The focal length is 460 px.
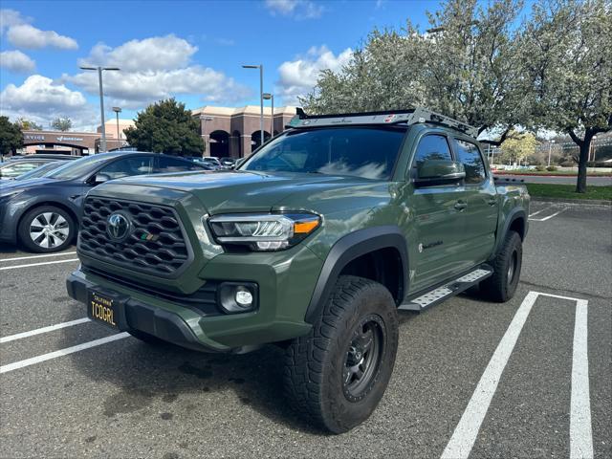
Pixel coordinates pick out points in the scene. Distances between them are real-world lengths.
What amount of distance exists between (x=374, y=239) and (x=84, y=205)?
1890mm

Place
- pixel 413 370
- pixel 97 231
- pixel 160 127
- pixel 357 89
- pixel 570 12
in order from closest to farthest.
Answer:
pixel 97 231 < pixel 413 370 < pixel 570 12 < pixel 357 89 < pixel 160 127

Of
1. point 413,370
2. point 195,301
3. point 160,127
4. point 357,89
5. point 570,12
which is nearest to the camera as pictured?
point 195,301

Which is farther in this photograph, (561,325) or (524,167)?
(524,167)

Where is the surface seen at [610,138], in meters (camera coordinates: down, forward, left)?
(-15.41, 77.06, -51.39)

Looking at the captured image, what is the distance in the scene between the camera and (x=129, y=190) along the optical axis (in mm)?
2635

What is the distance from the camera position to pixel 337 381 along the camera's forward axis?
8.17 feet

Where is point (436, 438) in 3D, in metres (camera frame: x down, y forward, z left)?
(1.22, 2.66, -0.76)

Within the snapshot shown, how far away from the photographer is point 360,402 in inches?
106

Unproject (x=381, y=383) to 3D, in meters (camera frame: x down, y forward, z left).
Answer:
(0.96, 2.85, -0.47)

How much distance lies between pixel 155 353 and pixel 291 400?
1.62m

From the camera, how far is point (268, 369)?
346 centimetres

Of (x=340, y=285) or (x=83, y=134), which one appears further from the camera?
(x=83, y=134)

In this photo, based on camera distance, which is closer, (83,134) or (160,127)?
(160,127)

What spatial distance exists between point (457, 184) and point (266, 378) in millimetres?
2298

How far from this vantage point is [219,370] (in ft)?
11.2

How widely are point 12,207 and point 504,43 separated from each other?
16622 millimetres

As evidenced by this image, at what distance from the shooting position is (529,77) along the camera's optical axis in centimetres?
1648

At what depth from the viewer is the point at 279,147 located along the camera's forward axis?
4.09 metres

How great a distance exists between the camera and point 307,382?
2.42 metres

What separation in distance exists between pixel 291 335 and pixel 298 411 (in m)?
0.52

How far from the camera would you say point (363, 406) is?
2.71 meters

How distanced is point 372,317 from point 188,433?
4.11 feet
